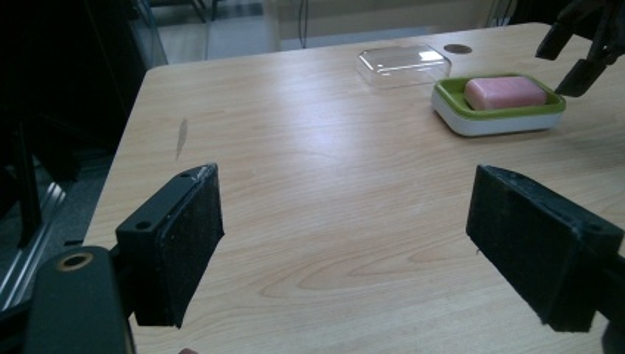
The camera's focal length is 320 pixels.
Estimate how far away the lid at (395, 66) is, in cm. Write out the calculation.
Actual size ≈ 13.3 cm
Edge pixels: (359, 71), (448, 61)
Size in pixels = √((448 − 359)² + (71 − 61)²) = 90 px
Depth = focal length × actual size / size in pixels = 320 × 13.3 / 90 = 47.3 cm
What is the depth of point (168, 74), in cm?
54.1
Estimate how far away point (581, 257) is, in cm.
6.6
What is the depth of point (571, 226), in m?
0.07
